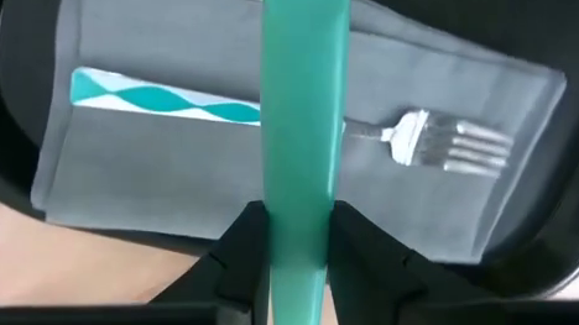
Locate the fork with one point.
[431, 140]
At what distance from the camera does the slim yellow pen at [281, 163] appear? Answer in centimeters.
Not in frame.
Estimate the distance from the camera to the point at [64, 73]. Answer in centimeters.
Roughly 17.6 cm.
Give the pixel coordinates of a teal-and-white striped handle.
[165, 97]
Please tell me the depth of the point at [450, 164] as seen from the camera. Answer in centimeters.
Roughly 23.7 cm.
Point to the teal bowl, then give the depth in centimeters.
Not in this picture.
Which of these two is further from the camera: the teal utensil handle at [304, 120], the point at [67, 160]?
The point at [67, 160].
